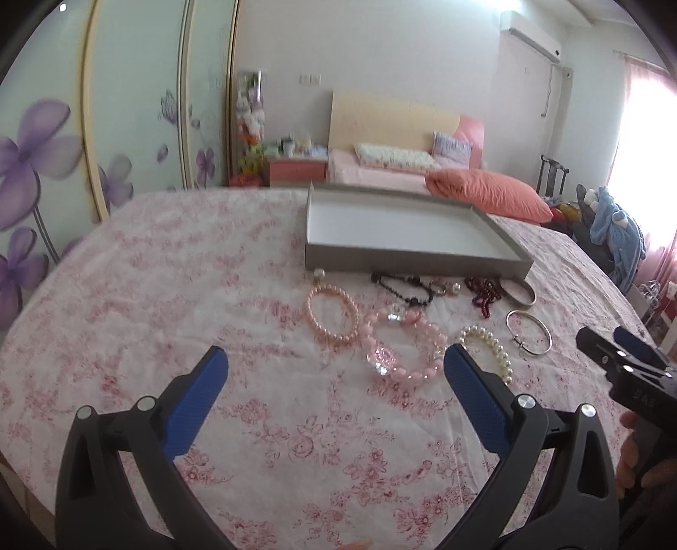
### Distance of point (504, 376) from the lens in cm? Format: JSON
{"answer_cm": 18.9}

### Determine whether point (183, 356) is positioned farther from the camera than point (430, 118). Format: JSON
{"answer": false}

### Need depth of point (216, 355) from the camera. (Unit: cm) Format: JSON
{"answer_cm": 9.4}

